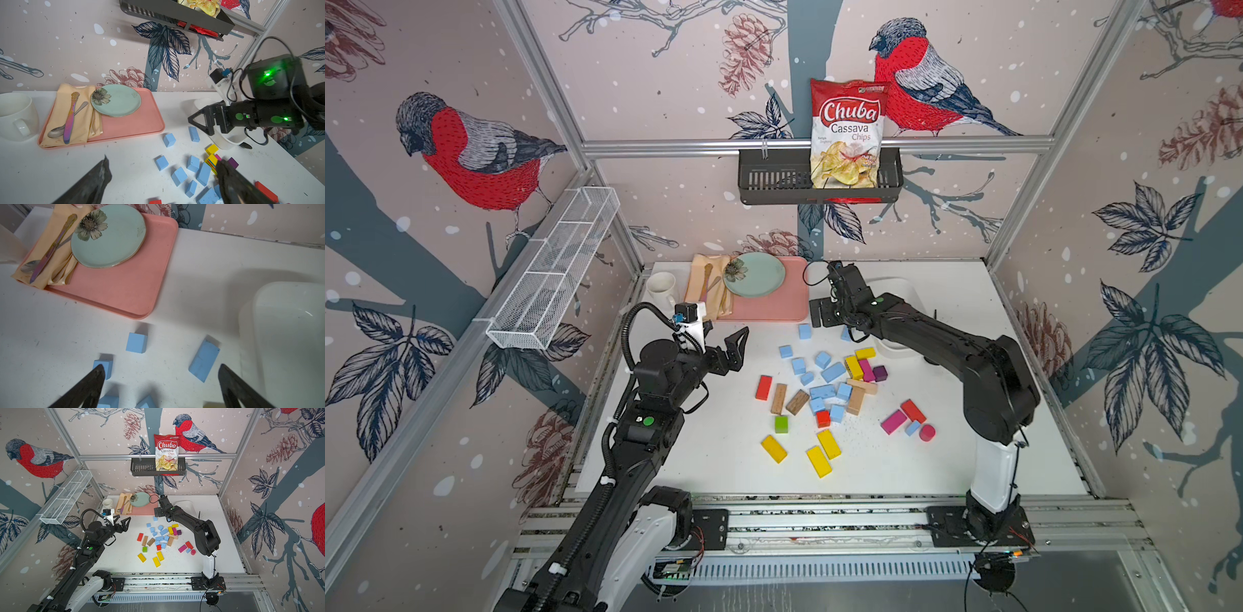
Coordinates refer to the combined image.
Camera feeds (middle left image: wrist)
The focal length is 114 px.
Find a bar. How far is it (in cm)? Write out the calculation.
Position in the image: (203, 359)
Edges: (196, 376), (212, 344)
Size in pixels = √((212 − 196)² + (376 − 344)²) = 36 px
True size ≈ 5.9 cm
Depth = focal length × true size ÷ size in pixels = 114 × 5.9 ÷ 36 = 18.7 cm
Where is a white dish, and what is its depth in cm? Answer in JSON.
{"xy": [284, 327], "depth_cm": 21.5}
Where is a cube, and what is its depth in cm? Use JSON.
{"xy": [136, 342], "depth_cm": 20.3}
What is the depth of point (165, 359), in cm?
21.7
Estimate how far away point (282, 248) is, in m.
0.27
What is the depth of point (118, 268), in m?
0.28
